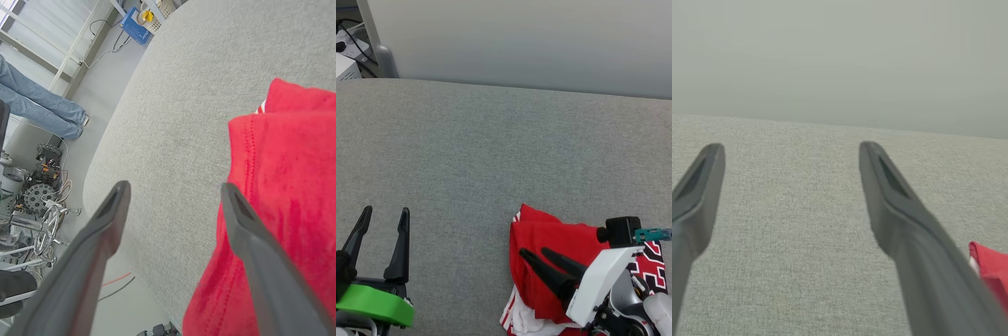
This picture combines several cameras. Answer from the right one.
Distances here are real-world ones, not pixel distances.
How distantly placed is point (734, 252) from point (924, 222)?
0.202 metres

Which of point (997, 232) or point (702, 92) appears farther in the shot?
point (702, 92)

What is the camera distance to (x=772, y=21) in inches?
22.37

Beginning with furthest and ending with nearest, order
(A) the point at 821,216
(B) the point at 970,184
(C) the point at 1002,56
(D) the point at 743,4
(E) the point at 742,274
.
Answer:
(C) the point at 1002,56 > (D) the point at 743,4 > (B) the point at 970,184 > (A) the point at 821,216 > (E) the point at 742,274

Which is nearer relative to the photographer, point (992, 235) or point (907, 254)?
point (907, 254)

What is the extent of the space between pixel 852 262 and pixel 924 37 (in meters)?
0.472

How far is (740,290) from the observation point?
230mm

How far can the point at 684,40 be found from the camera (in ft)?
1.883

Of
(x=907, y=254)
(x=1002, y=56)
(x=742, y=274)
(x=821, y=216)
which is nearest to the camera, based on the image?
(x=907, y=254)

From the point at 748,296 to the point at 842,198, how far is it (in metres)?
0.130

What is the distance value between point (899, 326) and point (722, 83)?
0.543m

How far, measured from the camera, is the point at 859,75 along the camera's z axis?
636 millimetres

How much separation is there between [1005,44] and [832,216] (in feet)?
1.651

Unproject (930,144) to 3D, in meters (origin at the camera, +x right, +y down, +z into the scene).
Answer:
(0.113, -0.031, 0.455)

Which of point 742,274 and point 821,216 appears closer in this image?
point 742,274

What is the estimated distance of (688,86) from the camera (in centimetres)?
62.6

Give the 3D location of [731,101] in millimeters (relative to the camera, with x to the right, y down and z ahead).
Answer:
(-217, -134, 652)

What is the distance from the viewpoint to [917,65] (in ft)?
2.078

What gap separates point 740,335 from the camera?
0.208 m

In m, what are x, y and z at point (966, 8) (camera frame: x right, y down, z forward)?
(0.210, -0.268, 0.581)

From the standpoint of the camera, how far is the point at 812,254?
0.875 ft

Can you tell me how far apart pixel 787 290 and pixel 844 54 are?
0.477 meters

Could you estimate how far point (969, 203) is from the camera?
353 mm
